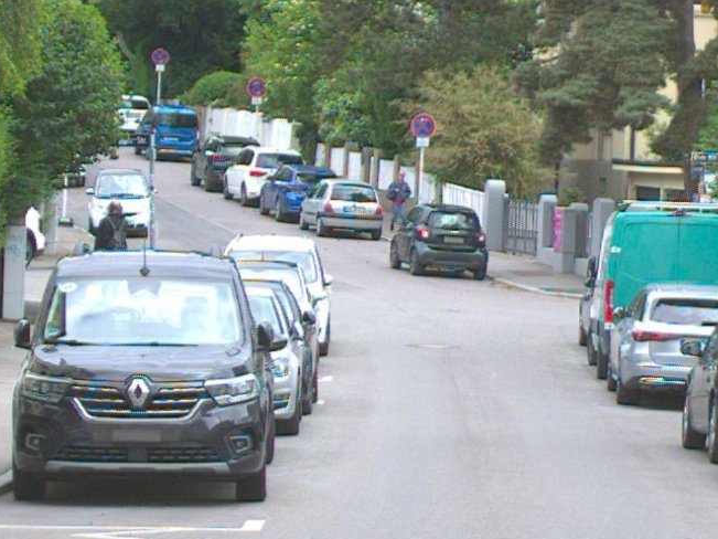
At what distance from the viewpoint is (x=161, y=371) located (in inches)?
1043

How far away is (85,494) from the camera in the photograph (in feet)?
90.5

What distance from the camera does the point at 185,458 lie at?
2639 cm

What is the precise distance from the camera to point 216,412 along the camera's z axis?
26263 mm

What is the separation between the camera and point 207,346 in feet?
88.8
